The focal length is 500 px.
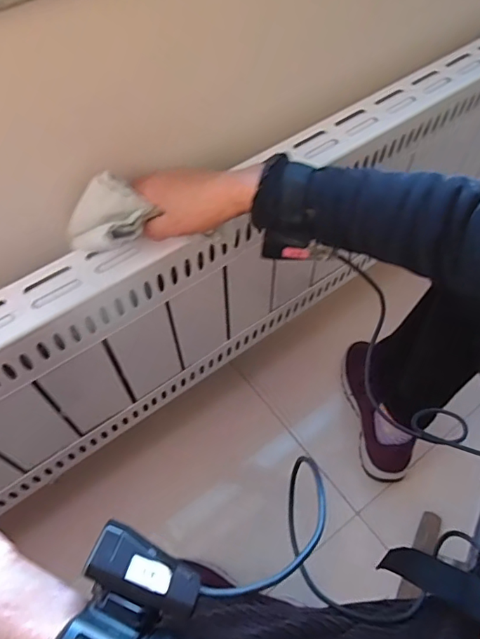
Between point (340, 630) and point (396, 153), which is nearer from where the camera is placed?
point (340, 630)

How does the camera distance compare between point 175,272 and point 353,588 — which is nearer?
point 175,272

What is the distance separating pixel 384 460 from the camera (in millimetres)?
801

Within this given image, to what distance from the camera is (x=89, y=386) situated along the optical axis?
648mm

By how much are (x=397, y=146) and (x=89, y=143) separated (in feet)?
1.250

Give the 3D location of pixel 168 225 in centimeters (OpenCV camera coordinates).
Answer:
(-6.6, -8.7, 46.2)

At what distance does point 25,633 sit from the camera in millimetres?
268

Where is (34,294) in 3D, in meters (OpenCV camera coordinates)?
(-0.192, -0.023, 0.467)

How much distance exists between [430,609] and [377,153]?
490mm

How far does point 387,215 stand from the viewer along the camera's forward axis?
40.4cm

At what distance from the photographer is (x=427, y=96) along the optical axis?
619 millimetres

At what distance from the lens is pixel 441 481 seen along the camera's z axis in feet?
2.631

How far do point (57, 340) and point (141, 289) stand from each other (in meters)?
0.094

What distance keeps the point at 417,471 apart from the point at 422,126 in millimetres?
526

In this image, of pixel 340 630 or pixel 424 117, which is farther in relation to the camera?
pixel 424 117

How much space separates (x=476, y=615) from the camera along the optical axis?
391 mm

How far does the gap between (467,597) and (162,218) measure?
0.412 metres

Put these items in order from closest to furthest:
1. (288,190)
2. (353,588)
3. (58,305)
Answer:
(288,190) → (58,305) → (353,588)

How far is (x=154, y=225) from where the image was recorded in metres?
0.467

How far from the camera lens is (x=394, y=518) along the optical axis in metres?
0.802

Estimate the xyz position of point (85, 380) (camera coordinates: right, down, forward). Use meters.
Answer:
(-0.197, 0.078, 0.641)

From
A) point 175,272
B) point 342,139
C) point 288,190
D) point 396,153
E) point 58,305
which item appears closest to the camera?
point 288,190

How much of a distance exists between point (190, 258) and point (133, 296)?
7.1 centimetres
